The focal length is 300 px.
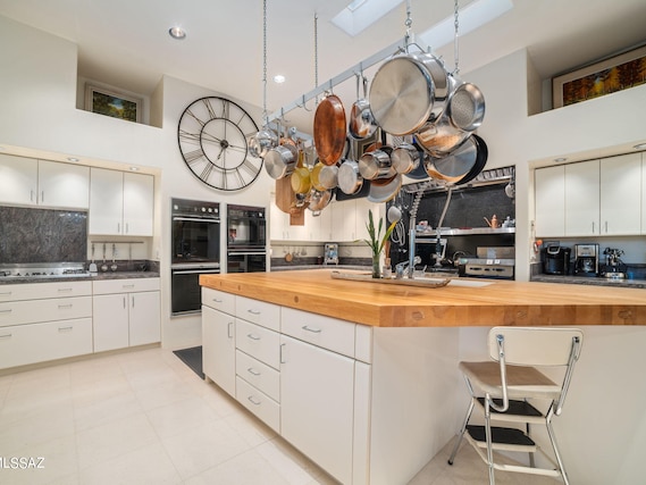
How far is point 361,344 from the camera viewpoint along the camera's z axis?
1.26 meters

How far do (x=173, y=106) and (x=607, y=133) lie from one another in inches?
169

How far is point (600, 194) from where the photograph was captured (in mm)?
2971

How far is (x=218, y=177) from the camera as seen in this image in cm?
385

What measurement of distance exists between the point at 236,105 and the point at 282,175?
7.47 feet

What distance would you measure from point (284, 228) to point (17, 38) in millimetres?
3474

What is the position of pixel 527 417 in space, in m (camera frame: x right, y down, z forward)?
(0.88, 0.76, 1.36)

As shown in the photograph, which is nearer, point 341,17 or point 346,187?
point 346,187

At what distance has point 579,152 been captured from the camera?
9.21 ft

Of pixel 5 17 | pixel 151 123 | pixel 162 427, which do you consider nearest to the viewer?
pixel 162 427

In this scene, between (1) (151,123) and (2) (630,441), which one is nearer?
(2) (630,441)

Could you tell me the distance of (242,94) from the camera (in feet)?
12.8

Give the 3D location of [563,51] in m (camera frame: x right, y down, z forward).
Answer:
(2.33, -1.85, 3.06)

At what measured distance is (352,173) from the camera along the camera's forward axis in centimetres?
214

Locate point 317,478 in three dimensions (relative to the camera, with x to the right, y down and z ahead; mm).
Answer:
(-34, 1195, 1535)

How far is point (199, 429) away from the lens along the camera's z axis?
191 centimetres

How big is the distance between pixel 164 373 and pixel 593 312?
122 inches

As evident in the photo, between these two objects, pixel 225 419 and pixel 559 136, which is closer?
pixel 225 419

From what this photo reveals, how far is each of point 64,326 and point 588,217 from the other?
17.0 feet

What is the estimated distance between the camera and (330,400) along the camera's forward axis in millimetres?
1399

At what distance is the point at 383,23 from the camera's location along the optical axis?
262 cm

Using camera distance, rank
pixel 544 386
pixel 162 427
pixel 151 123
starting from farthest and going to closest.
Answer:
pixel 151 123
pixel 162 427
pixel 544 386

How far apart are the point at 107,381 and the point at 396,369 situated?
8.55ft
